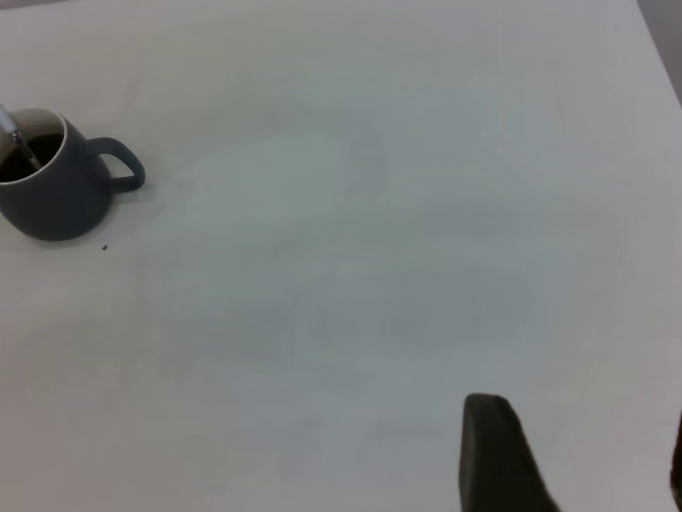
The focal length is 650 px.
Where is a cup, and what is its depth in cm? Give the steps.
Pixel: (55, 202)
Opposite edges: (36, 237), (82, 135)
Apparent size = √((82 − 36)² + (237 − 135)²) = 112 px
True size ≈ 9.6 cm
Distance from the camera = focal length × true size ÷ apparent size = 650 × 9.6 ÷ 112 = 55.7 cm
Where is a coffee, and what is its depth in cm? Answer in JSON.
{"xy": [15, 168], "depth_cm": 54.5}
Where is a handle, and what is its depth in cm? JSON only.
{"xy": [104, 144], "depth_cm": 54.0}
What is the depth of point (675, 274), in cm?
51.0
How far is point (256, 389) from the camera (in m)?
0.487
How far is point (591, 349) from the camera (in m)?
0.485
